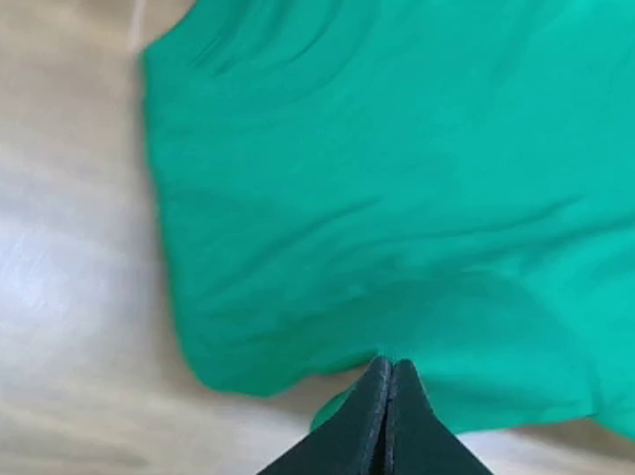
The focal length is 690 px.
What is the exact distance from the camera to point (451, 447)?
9.3 centimetres

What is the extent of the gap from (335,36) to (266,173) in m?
0.09

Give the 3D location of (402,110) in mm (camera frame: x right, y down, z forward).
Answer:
(47, -69, 383)

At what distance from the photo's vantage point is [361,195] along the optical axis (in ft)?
1.20

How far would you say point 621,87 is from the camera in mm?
449

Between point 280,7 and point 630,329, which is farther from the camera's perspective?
point 630,329

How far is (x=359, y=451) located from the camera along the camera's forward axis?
93mm

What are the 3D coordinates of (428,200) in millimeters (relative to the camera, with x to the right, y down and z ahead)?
(61, -20, 379)

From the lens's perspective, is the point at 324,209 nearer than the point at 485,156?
Yes

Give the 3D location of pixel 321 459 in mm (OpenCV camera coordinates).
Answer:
(0, 29, 91)

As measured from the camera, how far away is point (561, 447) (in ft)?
1.26

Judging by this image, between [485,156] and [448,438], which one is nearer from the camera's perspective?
[448,438]

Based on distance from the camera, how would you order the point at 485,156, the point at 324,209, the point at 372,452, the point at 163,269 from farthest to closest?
the point at 485,156
the point at 324,209
the point at 163,269
the point at 372,452

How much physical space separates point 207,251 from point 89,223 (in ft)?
0.17

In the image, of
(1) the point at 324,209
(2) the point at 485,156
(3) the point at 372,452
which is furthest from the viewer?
(2) the point at 485,156

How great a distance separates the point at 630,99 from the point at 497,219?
148mm

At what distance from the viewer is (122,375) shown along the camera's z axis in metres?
0.31

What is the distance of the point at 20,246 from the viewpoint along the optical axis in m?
0.31

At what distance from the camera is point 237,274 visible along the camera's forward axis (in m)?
0.33

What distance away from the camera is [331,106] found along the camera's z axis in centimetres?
36.7

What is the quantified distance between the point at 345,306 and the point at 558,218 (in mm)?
153

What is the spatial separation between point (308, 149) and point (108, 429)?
0.16 meters

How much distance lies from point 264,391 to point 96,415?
7.1 centimetres
